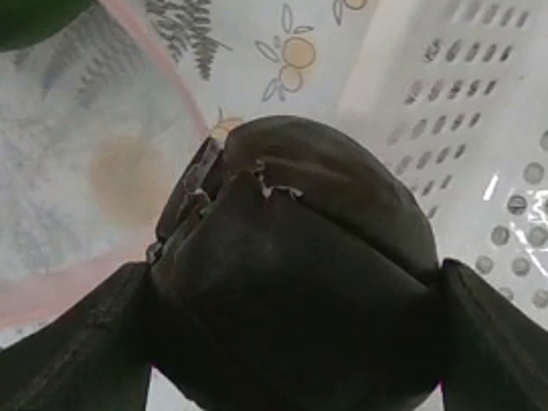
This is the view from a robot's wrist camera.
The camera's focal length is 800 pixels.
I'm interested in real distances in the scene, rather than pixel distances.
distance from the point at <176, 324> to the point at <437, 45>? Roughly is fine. 11 cm
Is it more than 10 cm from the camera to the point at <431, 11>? yes
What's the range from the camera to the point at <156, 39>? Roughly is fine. 31 cm
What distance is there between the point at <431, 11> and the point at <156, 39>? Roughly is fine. 15 cm
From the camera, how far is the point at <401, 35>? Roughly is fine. 18 cm
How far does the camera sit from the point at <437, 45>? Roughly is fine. 20 cm
